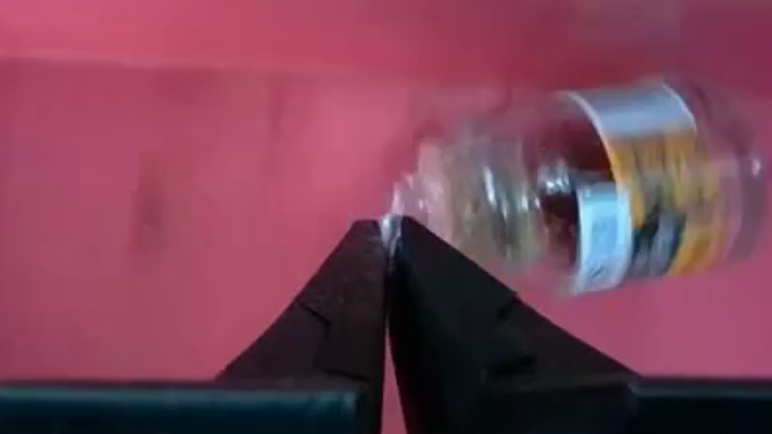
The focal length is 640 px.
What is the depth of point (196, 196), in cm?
15.1
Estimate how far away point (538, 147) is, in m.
0.120
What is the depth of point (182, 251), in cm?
15.1
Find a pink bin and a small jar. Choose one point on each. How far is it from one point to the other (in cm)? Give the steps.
Pink bin: at (98, 133), depth ~ 15.1 cm
Small jar: at (599, 192), depth ~ 11.1 cm
Gap across the image ~ 10.2 cm
Depth gap = 15.1 - 11.1 = 4.0 cm
Straight-line distance = sqrt(gap across the image**2 + depth gap**2) = sqrt(10.2**2 + 4.0**2) = 11.0 cm
